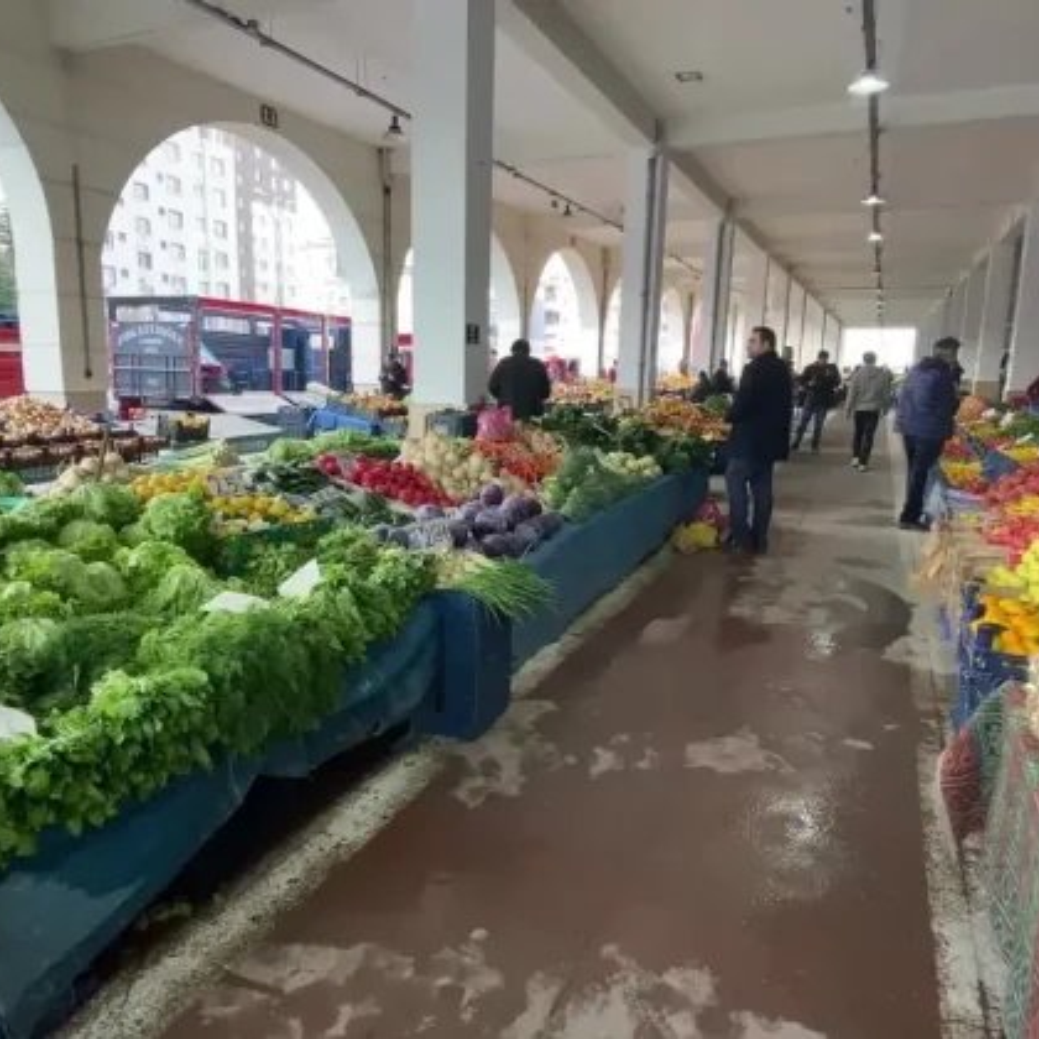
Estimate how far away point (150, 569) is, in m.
3.479
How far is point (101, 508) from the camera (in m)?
4.156
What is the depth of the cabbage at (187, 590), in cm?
323.6
